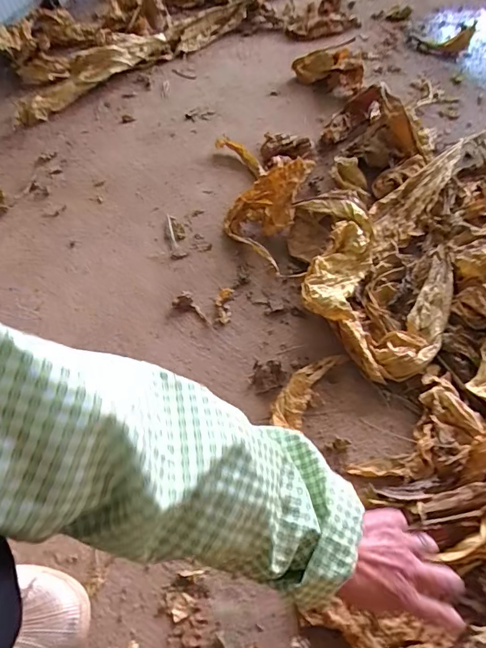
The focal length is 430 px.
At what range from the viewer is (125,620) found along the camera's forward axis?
42.3cm

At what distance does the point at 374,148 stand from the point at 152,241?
1.337 feet

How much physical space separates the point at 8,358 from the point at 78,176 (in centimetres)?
72.6

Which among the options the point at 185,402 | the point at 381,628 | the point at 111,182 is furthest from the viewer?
the point at 111,182

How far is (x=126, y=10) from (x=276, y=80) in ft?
1.36

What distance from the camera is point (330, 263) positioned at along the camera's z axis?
58.9 cm

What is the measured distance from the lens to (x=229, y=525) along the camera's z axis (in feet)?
0.84

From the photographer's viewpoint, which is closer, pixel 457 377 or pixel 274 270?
pixel 457 377

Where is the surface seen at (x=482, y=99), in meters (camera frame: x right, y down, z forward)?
(0.478, -0.448, 0.854)

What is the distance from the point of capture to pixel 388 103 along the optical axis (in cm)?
69.9

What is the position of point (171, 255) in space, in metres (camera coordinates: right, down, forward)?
(-0.113, -0.107, 0.673)

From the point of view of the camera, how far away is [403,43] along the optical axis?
98.7 cm

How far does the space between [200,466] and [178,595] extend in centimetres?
28.0

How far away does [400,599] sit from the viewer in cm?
34.5

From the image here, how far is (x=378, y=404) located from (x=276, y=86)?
69.4 cm

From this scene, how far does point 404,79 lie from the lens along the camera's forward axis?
897 mm

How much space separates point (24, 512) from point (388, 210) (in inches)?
25.55

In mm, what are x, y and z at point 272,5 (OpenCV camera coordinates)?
(72, -776, 1042)

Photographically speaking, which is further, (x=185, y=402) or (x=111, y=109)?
(x=111, y=109)

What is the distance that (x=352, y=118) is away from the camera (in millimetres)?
814

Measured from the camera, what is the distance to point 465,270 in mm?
578

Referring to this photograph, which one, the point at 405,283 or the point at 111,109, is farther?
the point at 111,109

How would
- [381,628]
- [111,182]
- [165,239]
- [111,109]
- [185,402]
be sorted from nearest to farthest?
1. [185,402]
2. [381,628]
3. [165,239]
4. [111,182]
5. [111,109]
